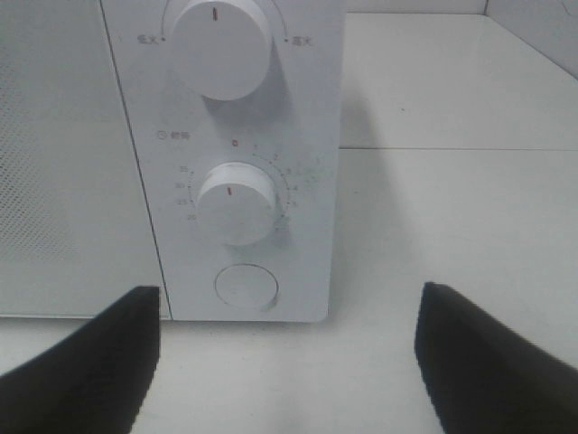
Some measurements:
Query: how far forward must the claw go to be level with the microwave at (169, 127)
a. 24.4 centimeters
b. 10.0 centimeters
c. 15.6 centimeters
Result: b
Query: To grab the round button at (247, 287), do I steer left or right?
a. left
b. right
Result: a
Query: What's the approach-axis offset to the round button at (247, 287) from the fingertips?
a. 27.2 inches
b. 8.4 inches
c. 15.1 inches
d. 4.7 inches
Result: d
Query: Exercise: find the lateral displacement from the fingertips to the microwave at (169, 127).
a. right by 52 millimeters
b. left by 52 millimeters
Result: b
